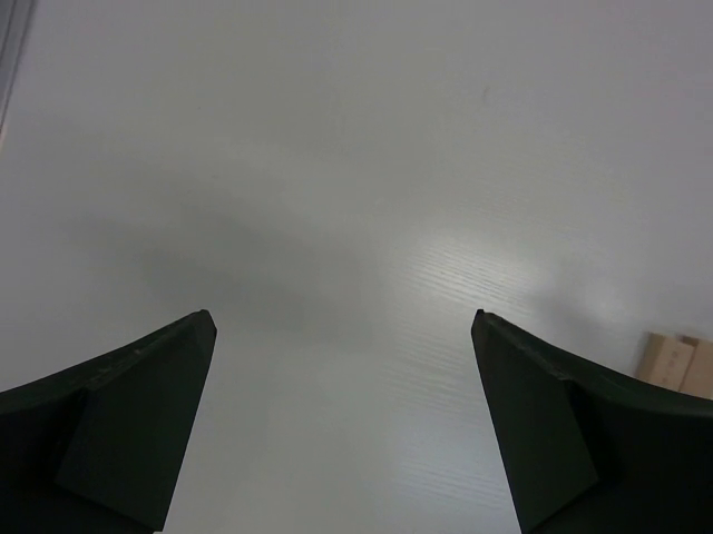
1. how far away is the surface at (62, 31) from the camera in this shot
Around 0.323 meters
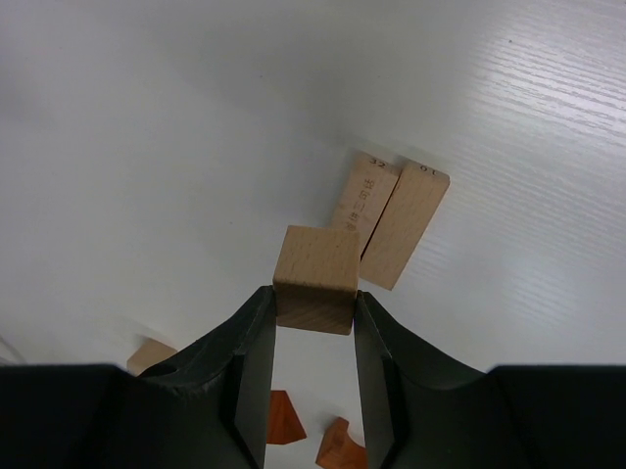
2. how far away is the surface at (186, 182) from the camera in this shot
Around 0.257 meters
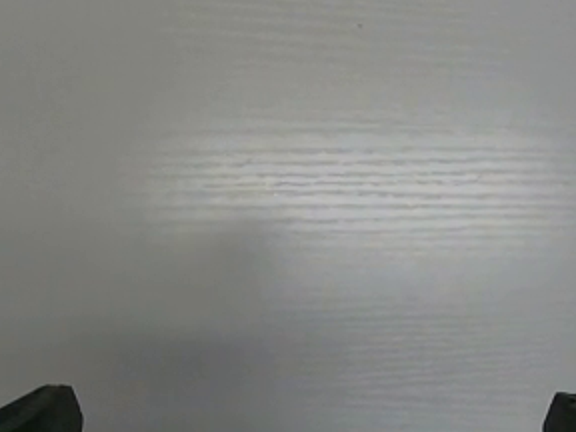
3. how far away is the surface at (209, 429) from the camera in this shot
Around 0.310 meters
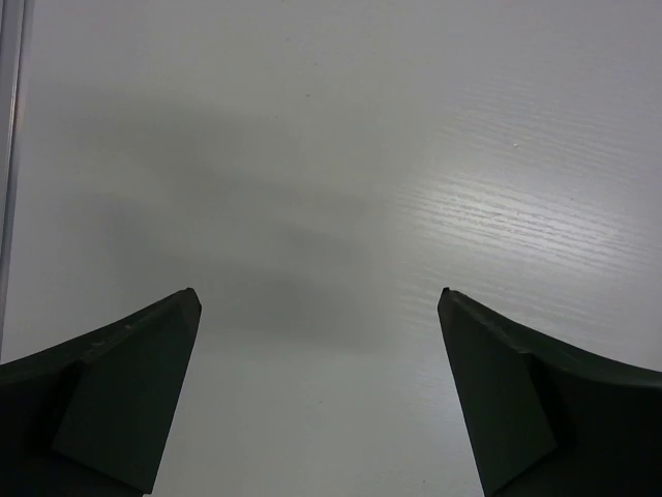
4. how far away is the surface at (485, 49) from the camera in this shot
Around 0.218 meters
